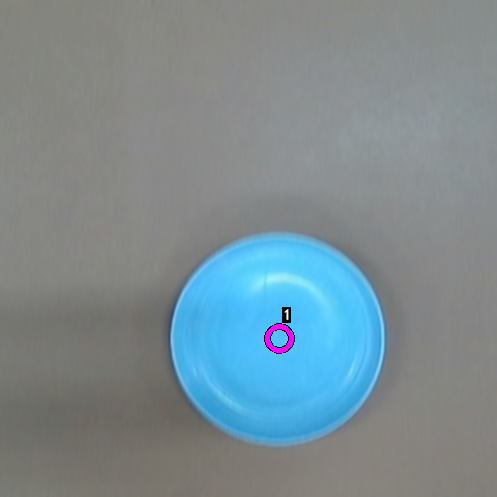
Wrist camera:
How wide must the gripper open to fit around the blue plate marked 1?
around 20.0cm
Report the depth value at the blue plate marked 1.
around 61.5cm
